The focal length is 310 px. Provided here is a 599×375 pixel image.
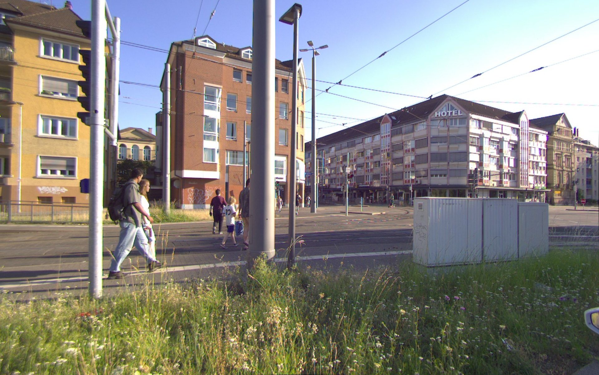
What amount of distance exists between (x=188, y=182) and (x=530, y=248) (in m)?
32.4

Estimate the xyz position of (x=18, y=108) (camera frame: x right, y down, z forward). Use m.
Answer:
(-23.41, -6.44, 25.43)

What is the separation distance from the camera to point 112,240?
5.07m

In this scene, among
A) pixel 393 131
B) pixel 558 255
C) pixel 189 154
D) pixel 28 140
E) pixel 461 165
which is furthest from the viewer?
pixel 393 131

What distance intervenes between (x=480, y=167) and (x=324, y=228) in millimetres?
56861

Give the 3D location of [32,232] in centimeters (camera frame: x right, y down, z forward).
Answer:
(-929, 141, 1060)

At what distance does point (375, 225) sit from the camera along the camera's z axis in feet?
47.5

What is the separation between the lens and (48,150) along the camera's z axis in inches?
1041

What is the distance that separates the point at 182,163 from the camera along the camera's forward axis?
32.3m

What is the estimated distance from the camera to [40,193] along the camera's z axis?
26129 millimetres

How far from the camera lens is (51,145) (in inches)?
1045

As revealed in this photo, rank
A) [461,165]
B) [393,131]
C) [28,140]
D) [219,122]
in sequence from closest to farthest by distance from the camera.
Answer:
[28,140] → [219,122] → [461,165] → [393,131]

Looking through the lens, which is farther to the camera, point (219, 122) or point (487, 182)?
point (487, 182)

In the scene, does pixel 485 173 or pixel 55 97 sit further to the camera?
pixel 485 173

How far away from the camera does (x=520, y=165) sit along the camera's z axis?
215 ft

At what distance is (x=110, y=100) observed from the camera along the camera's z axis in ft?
18.9

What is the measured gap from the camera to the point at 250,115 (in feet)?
14.7

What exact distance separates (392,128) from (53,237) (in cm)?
6545

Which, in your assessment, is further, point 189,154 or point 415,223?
point 189,154

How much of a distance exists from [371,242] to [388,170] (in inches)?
2420

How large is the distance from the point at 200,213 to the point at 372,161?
5899 cm

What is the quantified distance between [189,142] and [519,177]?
66476mm

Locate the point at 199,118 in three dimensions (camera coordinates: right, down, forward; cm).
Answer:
(-1109, -733, 3316)
